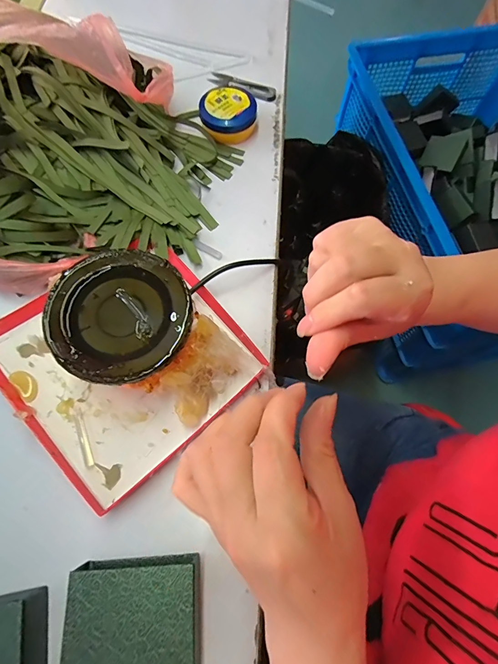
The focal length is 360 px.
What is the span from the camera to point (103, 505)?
30.2 centimetres

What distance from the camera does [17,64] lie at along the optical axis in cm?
43.5

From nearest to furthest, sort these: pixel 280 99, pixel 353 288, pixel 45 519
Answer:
pixel 353 288 → pixel 45 519 → pixel 280 99

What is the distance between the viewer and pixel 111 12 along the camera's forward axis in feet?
1.939

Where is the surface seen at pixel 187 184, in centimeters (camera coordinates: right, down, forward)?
(-7.5, -17.8, 43.1)

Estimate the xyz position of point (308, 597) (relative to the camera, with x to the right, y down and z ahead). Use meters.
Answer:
(0.027, 0.118, 0.159)

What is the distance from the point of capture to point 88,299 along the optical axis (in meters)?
0.300

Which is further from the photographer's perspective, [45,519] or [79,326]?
[45,519]

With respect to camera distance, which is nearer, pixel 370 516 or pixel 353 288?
pixel 353 288

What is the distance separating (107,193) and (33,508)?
0.348m

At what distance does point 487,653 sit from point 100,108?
1.861 ft

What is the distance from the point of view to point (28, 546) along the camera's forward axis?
328mm

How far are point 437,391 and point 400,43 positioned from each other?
92.0 centimetres

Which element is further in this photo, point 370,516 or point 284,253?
point 284,253

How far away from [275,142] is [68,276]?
1.071 feet

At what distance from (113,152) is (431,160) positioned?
0.916 m

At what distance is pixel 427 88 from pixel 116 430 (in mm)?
1238

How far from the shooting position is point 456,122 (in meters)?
1.067

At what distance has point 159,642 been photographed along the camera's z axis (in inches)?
9.70

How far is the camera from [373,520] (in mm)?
360

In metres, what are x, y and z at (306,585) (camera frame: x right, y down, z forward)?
(0.026, 0.113, 0.159)

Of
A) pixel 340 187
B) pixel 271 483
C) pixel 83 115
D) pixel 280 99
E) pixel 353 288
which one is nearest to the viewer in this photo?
pixel 271 483

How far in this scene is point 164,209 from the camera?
40.9 cm
